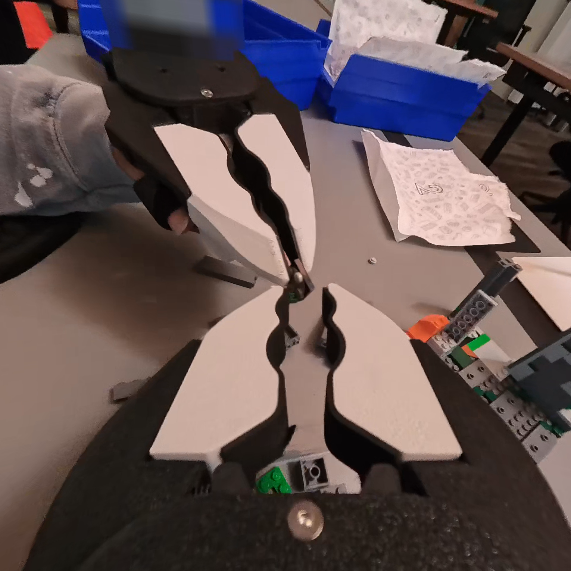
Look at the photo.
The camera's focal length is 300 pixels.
**Question:** What is the distance between the camera and the spot at pixel x=423, y=446? Measure in m. Number only.
**Answer:** 0.060

**Question:** From the camera, how far is the spot at pixel x=306, y=340? Measure in m. Number only.
**Answer:** 0.245

**Question:** How far is the spot at pixel x=64, y=314 from me, looking through this camera? Measure in m. Number only.
**Answer:** 0.227

**Question:** For the log: distance between the spot at pixel x=229, y=221 and the spot at pixel x=306, y=340? Measure in m. Number only.
**Answer:** 0.138

